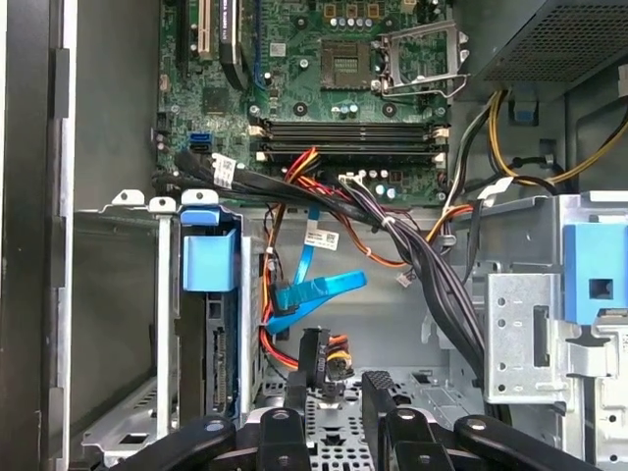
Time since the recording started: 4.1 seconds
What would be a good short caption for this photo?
Gripper inside an open computer case
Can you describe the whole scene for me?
An open metal computer case is seen from above, with a green circuit board at the top and bundles of black, red, orange and yellow cables running across the middle. Metal brackets with blue plastic parts sit on the left and right. A black two-fingered gripper reaches in from the bottom edge.
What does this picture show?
It shows the inside of an opened desktop computer, with its circuit board, cables and metal brackets, and a black gripper at the bottom.
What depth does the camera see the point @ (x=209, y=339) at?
18.8 centimeters
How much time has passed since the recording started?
4.1 seconds have passed since the recording started.
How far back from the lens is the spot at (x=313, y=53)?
33.0 centimeters
